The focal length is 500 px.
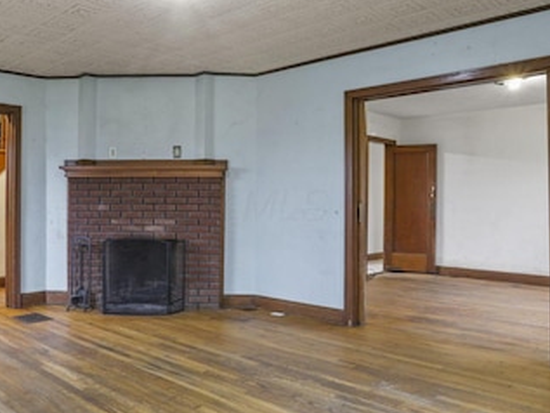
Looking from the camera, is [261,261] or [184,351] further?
[261,261]

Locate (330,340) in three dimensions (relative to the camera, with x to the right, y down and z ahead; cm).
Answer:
(44, 112, 424)

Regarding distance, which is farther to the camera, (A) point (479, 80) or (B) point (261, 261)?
(B) point (261, 261)

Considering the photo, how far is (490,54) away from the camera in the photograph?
13.2 ft

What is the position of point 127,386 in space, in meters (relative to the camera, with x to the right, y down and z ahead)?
(-0.93, 1.12, 3.03)

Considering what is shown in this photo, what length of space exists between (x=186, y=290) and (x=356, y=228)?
6.28 ft

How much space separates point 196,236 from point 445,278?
4423 millimetres

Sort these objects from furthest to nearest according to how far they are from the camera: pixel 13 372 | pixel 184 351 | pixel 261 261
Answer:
pixel 261 261, pixel 184 351, pixel 13 372

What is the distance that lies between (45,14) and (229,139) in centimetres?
233

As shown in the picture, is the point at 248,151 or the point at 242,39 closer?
the point at 242,39

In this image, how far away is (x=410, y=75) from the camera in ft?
14.6

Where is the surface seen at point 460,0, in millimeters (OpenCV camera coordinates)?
(1249, -1411, 3598)

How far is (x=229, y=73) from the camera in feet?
17.6

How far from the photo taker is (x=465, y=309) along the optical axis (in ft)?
18.7

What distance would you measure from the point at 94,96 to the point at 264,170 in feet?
6.69

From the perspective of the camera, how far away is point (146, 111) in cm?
536

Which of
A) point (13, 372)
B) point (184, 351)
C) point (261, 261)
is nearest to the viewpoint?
point (13, 372)

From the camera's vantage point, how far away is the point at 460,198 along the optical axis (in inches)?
327

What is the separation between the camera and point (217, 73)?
17.5 feet

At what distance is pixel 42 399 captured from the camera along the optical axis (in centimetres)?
276

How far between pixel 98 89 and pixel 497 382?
4.56 metres

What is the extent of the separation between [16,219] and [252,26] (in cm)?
322

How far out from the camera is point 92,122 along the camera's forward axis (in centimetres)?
529
